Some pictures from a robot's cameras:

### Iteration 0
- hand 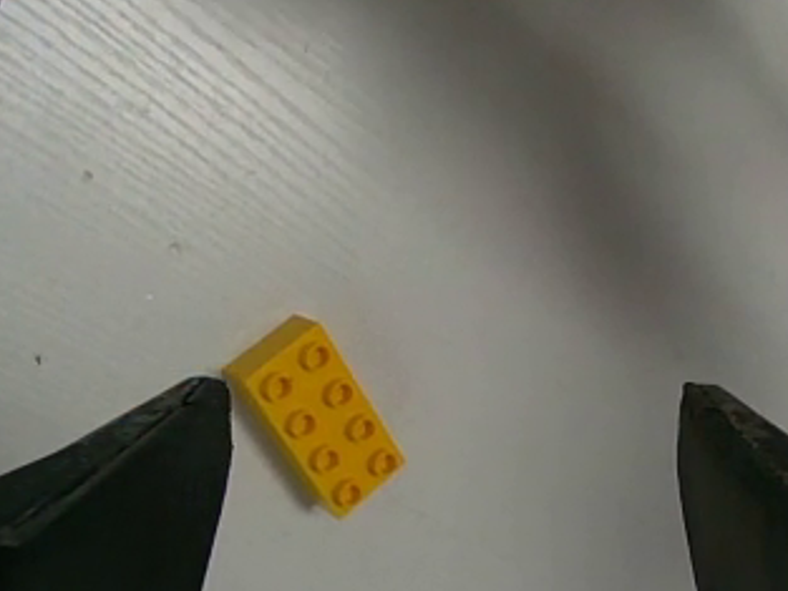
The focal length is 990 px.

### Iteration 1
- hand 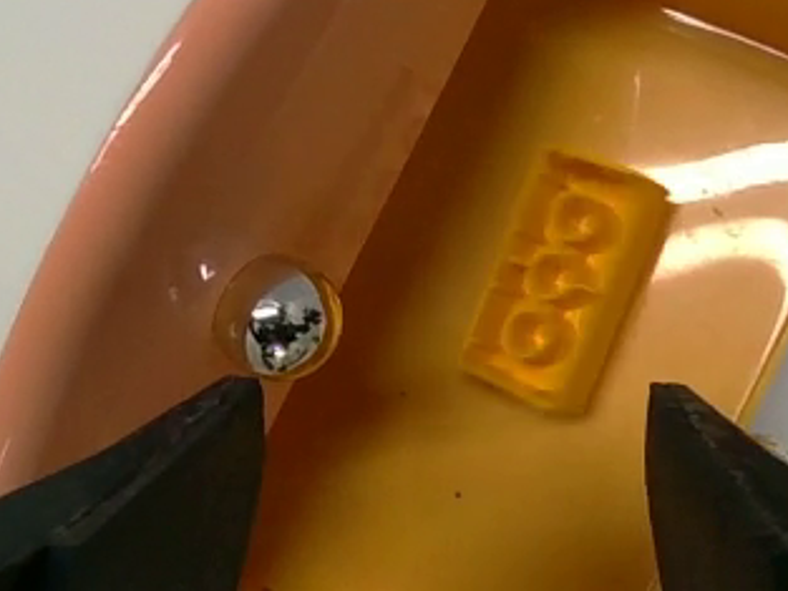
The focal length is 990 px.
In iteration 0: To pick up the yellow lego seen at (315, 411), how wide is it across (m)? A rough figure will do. The real width of the yellow lego seen at (315, 411) is roughly 0.03 m.
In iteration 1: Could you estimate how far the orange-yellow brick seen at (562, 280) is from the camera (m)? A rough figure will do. The camera's distance to the orange-yellow brick seen at (562, 280) comes out to 0.26 m.
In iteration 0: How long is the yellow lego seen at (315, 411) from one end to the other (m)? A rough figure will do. Based on the photo, the length of the yellow lego seen at (315, 411) is estimated at 0.07 m.
